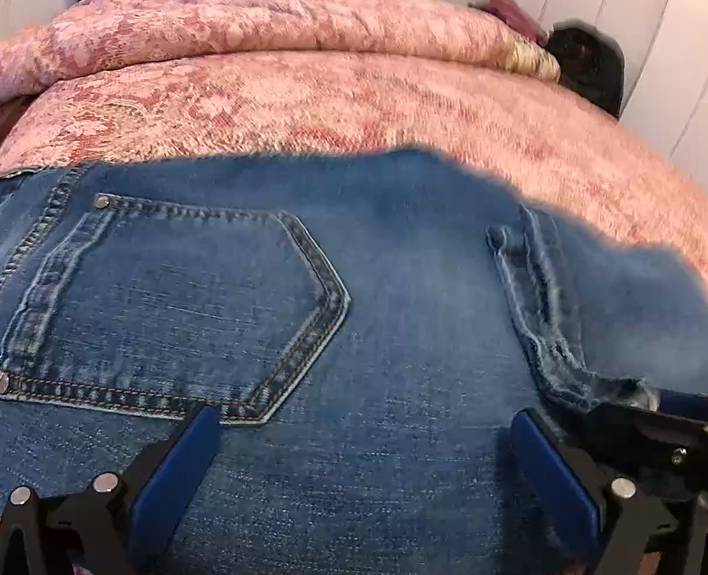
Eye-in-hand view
How much distance separates the camera from the surface at (x=321, y=331)? Report lengths in cm. Format: JSON Answer: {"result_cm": 13.5}
What distance separates the surface at (x=84, y=123) from the camera? Report lengths in cm. Format: JSON Answer: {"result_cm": 25.6}
Estimate the distance that separates the surface at (x=510, y=286) and the surface at (x=77, y=218). Report lengths in cm. Format: JSON Answer: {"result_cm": 23.0}
